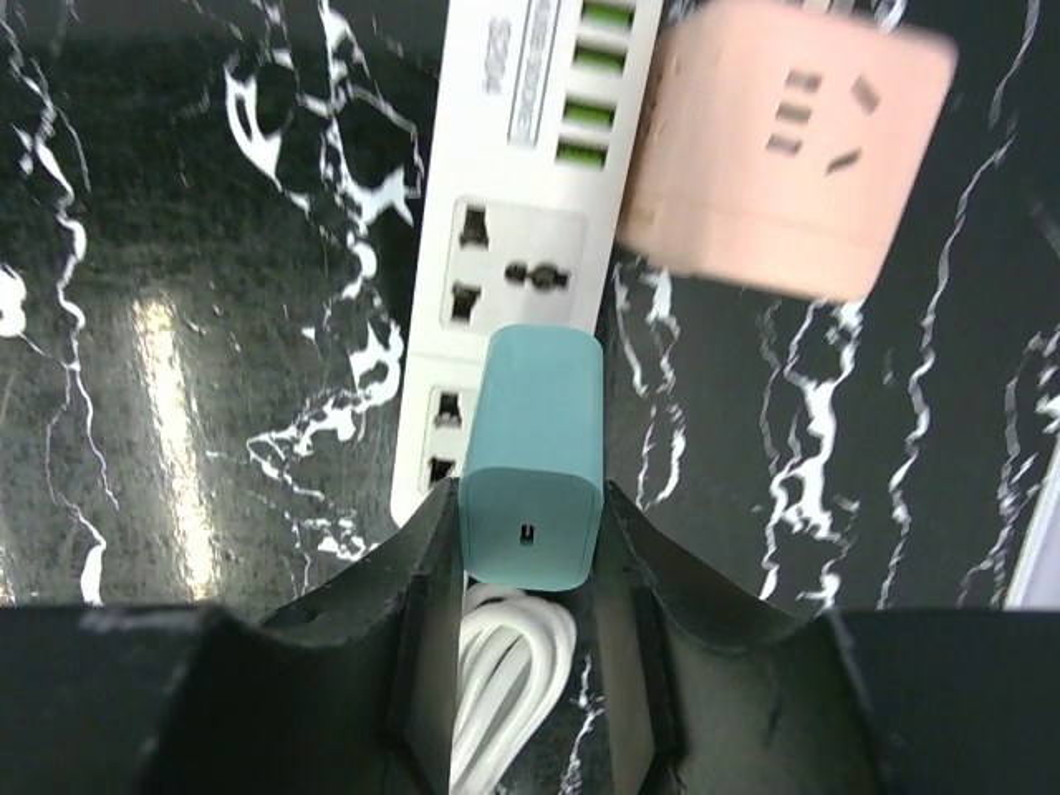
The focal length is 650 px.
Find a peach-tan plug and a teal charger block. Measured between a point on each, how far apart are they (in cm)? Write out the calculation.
Peach-tan plug: pixel (779, 158), depth ≈ 14.0 cm
Teal charger block: pixel (530, 439), depth ≈ 12.2 cm
Difference across the image ≈ 8.1 cm
Depth difference = 14.0 - 12.2 = 1.8 cm
Total distance = √(difference across the image² + depth difference²) = √(8.1² + 1.8²) = 8.3 cm
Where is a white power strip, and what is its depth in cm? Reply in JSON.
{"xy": [505, 274], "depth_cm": 16.6}
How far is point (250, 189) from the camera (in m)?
0.180
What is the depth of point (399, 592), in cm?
8.2
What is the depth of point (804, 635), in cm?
3.3
